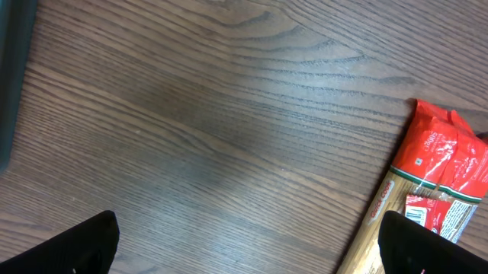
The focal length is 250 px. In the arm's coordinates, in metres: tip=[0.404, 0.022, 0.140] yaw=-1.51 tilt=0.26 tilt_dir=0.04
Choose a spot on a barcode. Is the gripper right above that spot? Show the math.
Barcode: at (415, 213)
Spot straight below the gripper: (243, 143)
Gap right in the picture ~ 0.151 m
Gap up in the picture ~ -0.052 m
Picture right, in the arm's axes = (cos(yaw), sin(yaw)) = (cos(-1.51), sin(-1.51)) = (0.061, -0.998)
Picture up, in the arm's axes = (-sin(yaw), cos(yaw)) = (0.998, 0.061)
Move = gap right * picture right + gap up * picture up = 0.151 * (0.061, -0.998) + (-0.052) * (0.998, 0.061) = (-0.043, -0.154) m
Goal = tip + move = (0.404, 0.022) + (-0.043, -0.154) = (0.361, -0.132) m
Length of the move = sqrt((-0.043)**2 + (-0.154)**2) = 0.160 m
Lined up (within 0.02 m)? 0.160 >= 0.02, so no
